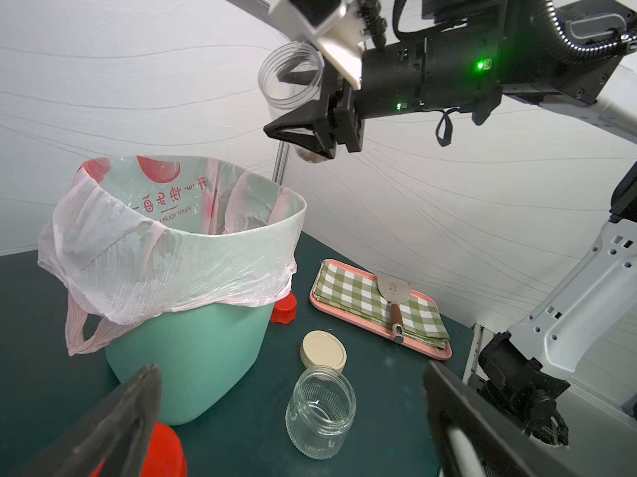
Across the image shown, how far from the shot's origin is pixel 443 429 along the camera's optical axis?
9.2 cm

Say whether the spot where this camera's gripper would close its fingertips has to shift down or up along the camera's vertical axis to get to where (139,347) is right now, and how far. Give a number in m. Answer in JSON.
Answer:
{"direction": "down", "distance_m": 0.055}

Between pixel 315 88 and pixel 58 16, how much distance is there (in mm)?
471

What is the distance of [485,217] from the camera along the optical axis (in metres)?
0.677

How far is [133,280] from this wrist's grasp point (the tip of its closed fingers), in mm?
180

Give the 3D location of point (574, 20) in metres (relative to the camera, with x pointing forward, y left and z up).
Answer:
(0.198, -0.173, 0.140)

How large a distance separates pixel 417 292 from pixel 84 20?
870mm

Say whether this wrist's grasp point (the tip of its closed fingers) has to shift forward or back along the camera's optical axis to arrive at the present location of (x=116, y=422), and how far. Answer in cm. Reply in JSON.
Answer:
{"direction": "back", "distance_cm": 2.8}

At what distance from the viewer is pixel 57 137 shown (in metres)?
0.435

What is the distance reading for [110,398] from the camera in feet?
0.234

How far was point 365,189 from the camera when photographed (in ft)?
2.722

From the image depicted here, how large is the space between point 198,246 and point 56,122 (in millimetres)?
479

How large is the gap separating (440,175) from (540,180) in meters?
0.188

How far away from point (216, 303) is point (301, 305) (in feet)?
1.147

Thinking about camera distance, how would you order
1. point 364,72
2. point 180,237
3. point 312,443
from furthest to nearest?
point 312,443, point 364,72, point 180,237

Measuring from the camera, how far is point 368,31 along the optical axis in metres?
0.199

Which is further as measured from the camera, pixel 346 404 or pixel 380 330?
pixel 380 330

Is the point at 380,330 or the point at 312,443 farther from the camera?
the point at 380,330

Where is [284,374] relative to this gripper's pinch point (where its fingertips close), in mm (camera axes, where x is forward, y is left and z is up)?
(328, 45, -152)

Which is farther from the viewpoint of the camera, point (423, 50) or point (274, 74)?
point (274, 74)

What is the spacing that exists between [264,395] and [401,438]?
0.665ft

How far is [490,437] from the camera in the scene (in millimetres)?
72

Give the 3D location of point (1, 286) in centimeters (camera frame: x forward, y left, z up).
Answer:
(38.4, 51.5, -7.4)

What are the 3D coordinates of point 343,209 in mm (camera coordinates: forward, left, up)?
(882, -77, 90)

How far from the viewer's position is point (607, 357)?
609 millimetres

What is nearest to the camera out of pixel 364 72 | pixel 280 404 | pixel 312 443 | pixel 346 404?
pixel 364 72

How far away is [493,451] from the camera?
0.071 metres
